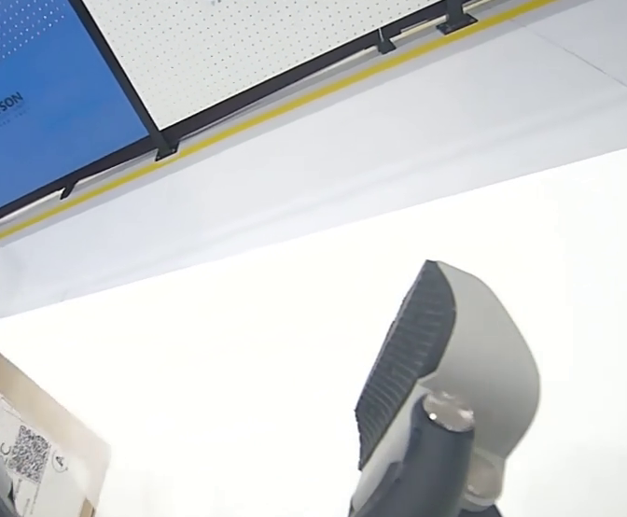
<question>Guess how far the spot at pixel (11, 272) is from the lens. (Unit: meters) Format: JSON</question>
<answer>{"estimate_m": 1.97}</answer>
<question>Of the two, the spot at pixel (314, 128) and the spot at pixel (305, 222), which is closest to the camera? Format: JSON</question>
<answer>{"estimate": "spot at pixel (305, 222)"}</answer>
<question>depth of the spot at pixel (16, 424)
(Unit: meters) Format: JSON</question>
<answer>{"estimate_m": 0.23}</answer>
<question>Need depth of the spot at pixel (28, 484) from the camera. (Unit: meters) Format: JSON</question>
<answer>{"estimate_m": 0.23}</answer>
